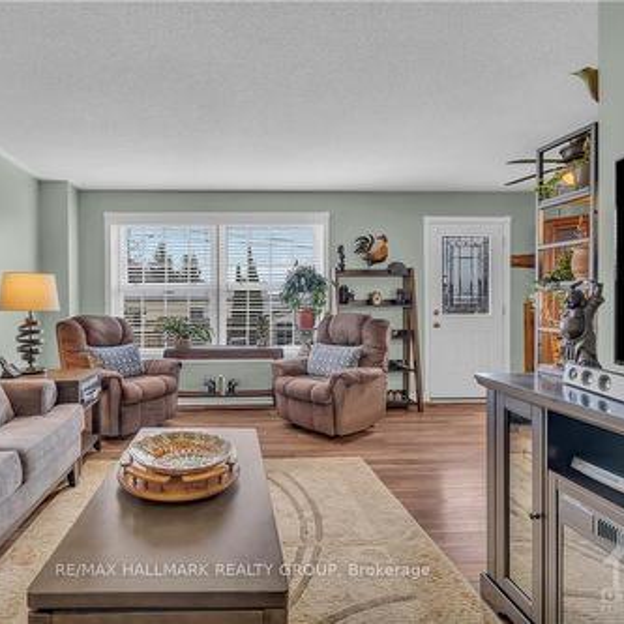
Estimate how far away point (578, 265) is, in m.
2.905
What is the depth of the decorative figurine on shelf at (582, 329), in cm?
167.7
